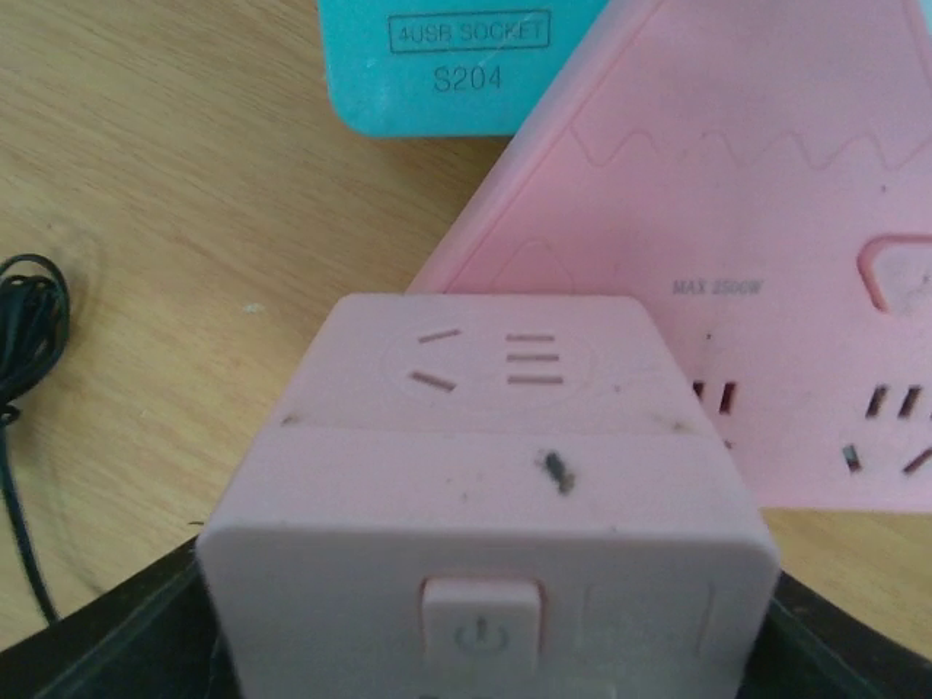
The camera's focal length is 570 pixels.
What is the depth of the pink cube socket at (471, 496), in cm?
6.3
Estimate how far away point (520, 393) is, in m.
0.077
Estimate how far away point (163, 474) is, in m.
0.160
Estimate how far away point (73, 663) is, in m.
0.052
